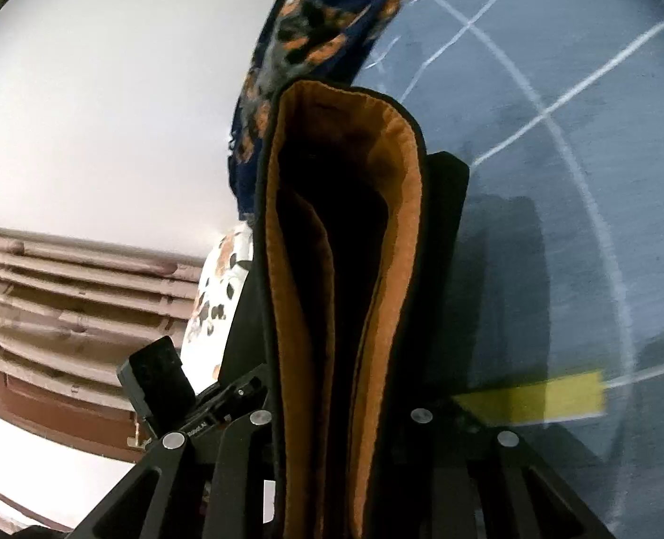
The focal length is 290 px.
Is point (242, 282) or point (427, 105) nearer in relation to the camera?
point (427, 105)

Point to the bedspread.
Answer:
[599, 249]

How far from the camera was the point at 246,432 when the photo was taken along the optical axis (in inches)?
2.93

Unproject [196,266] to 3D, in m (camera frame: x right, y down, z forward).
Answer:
(-0.633, -0.018, 1.258)

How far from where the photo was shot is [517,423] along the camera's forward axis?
92 mm

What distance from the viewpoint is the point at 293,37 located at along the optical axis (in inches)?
12.50

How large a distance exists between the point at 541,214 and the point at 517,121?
0.056 metres

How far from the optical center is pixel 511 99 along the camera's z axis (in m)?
0.118

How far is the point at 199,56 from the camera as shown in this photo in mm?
450

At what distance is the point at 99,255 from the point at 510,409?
1.481m

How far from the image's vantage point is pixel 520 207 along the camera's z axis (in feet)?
0.374

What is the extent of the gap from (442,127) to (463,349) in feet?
0.476

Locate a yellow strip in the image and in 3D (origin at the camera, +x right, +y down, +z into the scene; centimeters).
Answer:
[542,398], at (8.3, 5.0, 8.5)

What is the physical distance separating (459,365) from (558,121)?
0.134 metres

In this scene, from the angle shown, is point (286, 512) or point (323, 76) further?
point (323, 76)

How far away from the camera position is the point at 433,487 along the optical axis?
5.1 cm

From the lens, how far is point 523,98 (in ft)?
0.364

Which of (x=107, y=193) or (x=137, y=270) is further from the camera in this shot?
(x=137, y=270)

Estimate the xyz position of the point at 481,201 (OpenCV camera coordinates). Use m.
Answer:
(0.079, -0.037, 0.138)
